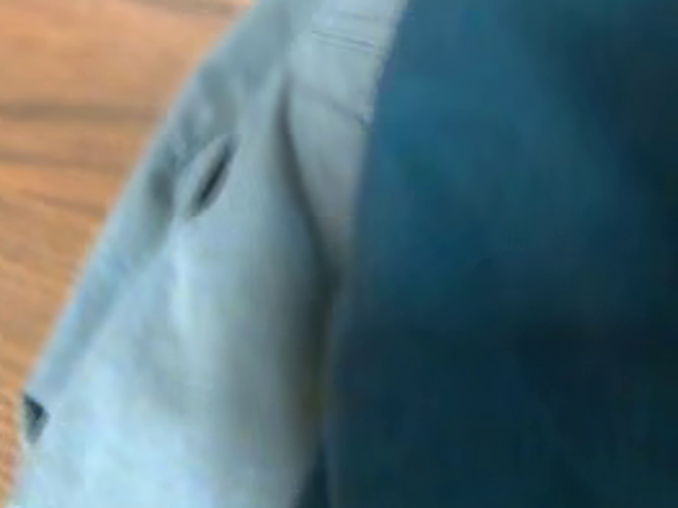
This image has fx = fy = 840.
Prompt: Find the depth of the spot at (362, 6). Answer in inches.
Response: About 9 inches.

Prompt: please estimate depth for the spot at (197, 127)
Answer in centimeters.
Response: About 25 centimeters from the camera.

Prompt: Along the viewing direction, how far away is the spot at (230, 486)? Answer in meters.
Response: It's roughly 0.18 meters from the lens.

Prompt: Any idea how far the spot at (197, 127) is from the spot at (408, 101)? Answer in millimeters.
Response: I get 103 millimeters.

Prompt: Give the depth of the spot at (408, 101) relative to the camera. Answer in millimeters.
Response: Looks like 163 millimeters.

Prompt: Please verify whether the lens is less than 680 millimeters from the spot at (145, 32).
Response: Yes.

